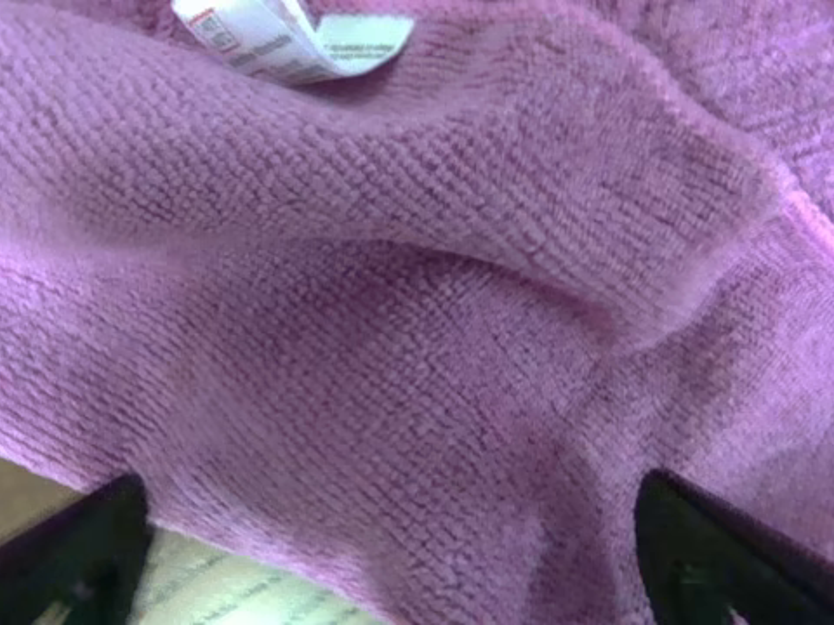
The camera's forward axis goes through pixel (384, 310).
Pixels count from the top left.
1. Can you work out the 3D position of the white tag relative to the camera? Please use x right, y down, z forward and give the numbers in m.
(-0.021, -0.045, 0.091)
